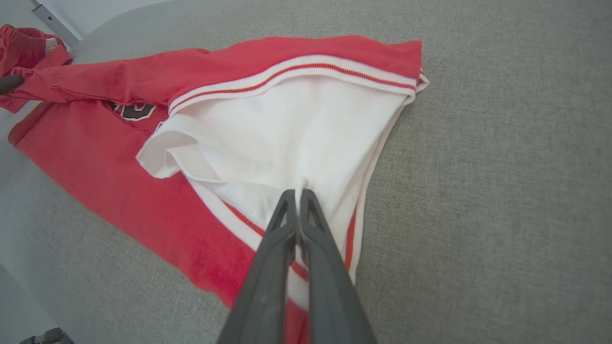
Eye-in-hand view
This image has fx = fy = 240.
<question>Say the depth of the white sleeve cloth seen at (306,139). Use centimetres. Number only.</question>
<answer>11.9</answer>
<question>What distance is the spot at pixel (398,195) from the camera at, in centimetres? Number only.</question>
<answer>11.9</answer>
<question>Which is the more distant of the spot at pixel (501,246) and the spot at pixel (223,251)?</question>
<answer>spot at pixel (223,251)</answer>
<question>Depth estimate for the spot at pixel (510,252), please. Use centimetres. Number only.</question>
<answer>9.8</answer>
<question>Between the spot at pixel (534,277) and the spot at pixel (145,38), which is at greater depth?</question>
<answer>spot at pixel (145,38)</answer>
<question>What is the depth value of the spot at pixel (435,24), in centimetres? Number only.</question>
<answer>17.5</answer>
